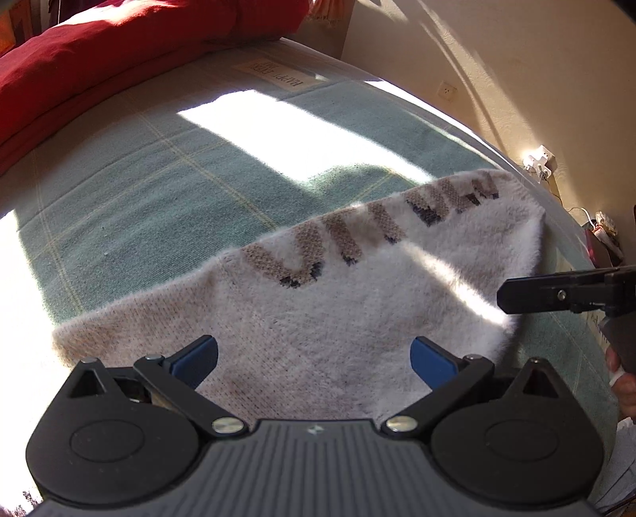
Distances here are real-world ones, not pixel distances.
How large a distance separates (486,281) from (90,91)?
0.57m

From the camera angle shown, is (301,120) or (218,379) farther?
(301,120)

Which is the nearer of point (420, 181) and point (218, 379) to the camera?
point (218, 379)

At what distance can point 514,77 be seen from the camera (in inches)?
35.06

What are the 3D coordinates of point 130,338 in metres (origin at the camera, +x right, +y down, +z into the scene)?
(-0.109, 0.041, 0.148)

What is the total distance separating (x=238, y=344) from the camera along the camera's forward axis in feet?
0.53

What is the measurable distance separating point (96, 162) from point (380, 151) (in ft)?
1.08

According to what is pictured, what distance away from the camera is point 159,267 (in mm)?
195

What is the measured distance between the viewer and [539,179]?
1035 mm

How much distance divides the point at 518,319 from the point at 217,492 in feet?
0.91

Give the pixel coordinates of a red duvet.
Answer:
[99, 52]

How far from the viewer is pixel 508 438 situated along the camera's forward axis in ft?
0.15

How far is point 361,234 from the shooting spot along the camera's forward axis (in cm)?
22.7

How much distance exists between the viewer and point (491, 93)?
1025mm

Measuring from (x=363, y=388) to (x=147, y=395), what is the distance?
0.12 m

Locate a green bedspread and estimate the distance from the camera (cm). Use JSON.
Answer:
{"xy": [139, 191], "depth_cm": 23.3}

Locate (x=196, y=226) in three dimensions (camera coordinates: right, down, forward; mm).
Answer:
(-94, -34, 220)

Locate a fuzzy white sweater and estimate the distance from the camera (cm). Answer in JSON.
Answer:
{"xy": [318, 318], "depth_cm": 17.7}

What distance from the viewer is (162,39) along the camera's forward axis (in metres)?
0.33

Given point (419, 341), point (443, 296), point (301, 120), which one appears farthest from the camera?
point (301, 120)
